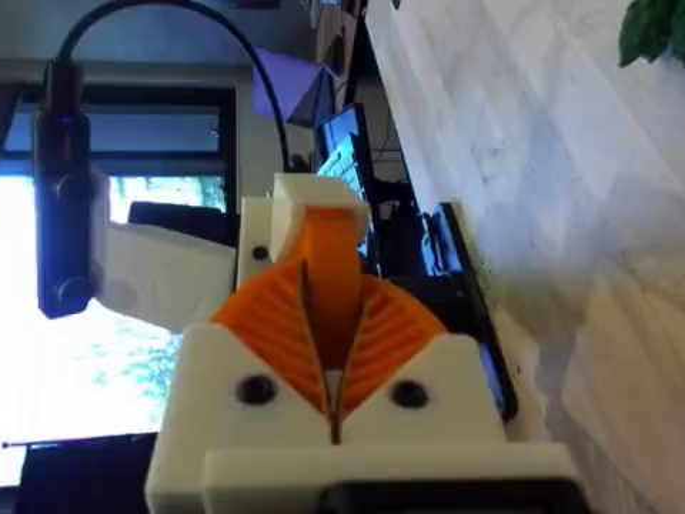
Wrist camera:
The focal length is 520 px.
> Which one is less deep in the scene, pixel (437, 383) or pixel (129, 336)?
pixel (437, 383)
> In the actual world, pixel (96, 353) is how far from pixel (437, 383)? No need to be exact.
3.05 m
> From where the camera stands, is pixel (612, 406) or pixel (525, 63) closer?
pixel (612, 406)
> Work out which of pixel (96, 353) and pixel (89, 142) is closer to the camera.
pixel (89, 142)
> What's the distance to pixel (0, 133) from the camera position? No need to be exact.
3.37 m
